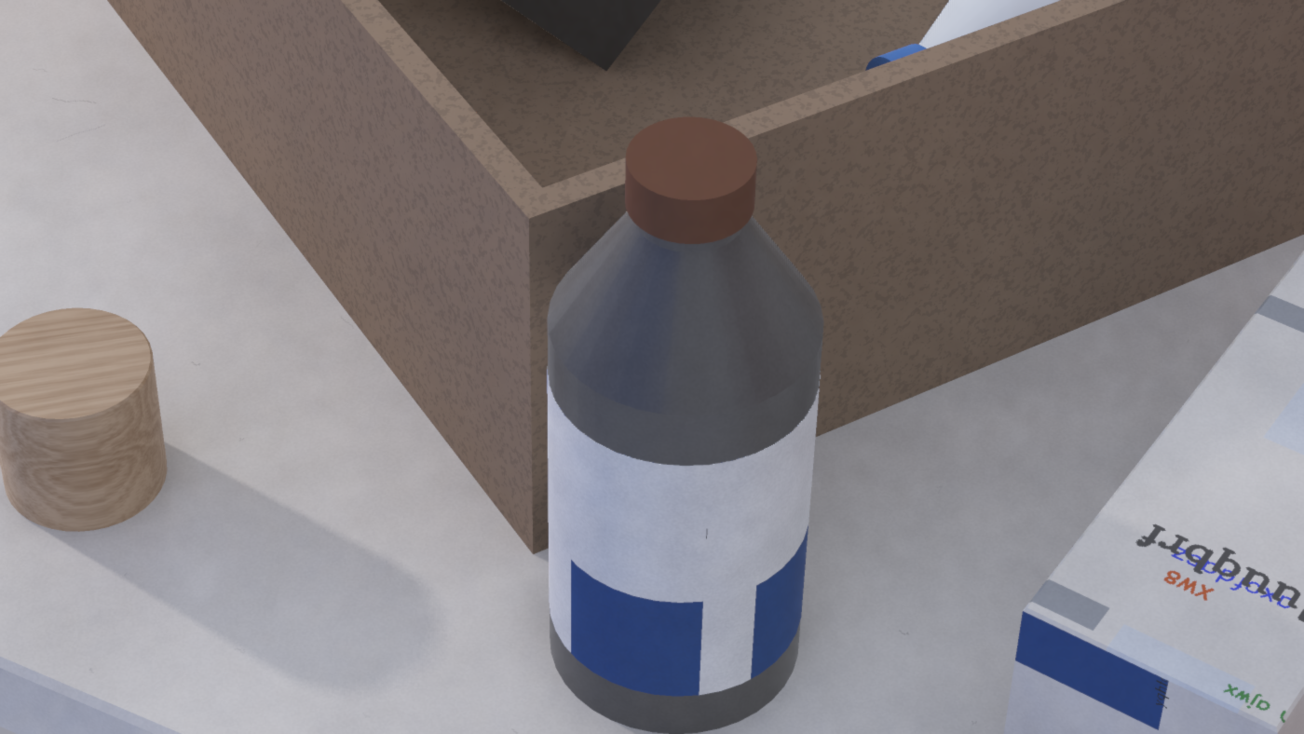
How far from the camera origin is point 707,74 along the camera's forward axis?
97.0 centimetres

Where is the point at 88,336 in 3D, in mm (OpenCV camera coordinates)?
(-153, -8, 815)

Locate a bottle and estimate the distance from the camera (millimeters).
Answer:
(681, 444), 701 millimeters

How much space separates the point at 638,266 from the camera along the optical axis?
0.692 m

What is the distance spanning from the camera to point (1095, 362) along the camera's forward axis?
0.878 metres

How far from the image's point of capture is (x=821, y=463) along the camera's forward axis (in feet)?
2.775

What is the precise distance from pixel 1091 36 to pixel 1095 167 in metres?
0.050

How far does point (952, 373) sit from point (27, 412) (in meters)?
0.263

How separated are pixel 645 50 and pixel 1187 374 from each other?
216mm

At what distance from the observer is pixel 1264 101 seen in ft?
2.849

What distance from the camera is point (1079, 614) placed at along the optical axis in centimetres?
70.6

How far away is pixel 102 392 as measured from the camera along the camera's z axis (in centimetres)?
80.0

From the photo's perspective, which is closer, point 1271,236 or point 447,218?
point 447,218

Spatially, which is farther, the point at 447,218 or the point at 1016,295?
the point at 1016,295

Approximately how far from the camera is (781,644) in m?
0.770

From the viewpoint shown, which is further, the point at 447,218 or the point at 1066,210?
the point at 1066,210

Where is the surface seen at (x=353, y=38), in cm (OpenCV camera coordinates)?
(-8.0, -8.8, 80.1)

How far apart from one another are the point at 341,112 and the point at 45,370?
108mm
